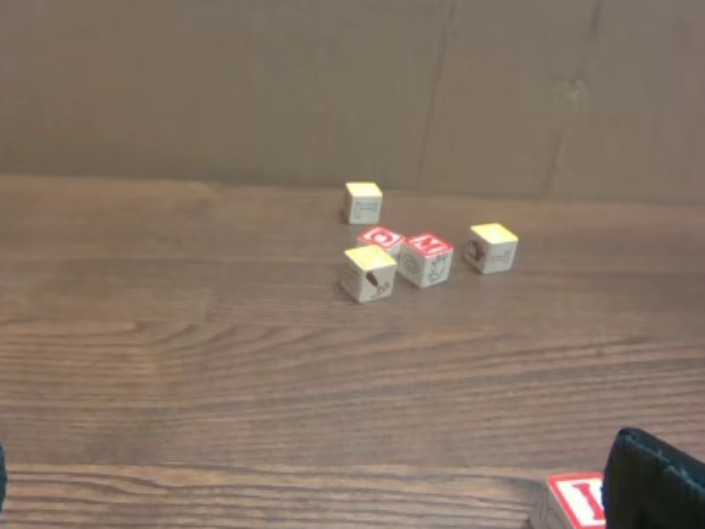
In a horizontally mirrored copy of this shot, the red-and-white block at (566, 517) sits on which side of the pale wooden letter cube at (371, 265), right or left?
left
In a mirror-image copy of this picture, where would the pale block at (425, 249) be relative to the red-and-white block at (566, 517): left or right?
right
